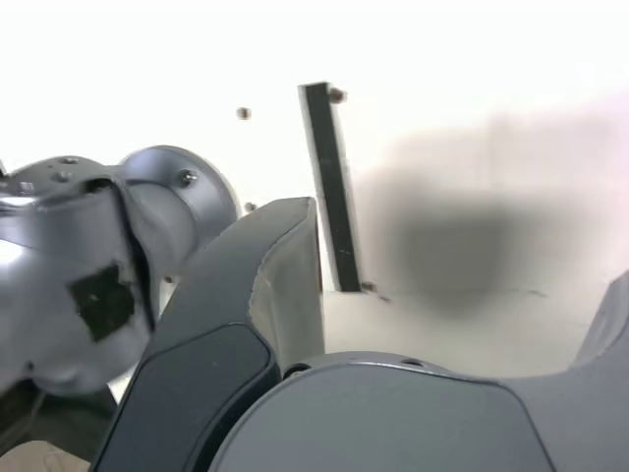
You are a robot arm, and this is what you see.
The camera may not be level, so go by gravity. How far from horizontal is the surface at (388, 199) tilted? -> 0°
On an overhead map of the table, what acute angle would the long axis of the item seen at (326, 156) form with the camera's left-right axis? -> 80°
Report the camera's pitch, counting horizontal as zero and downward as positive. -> 61°
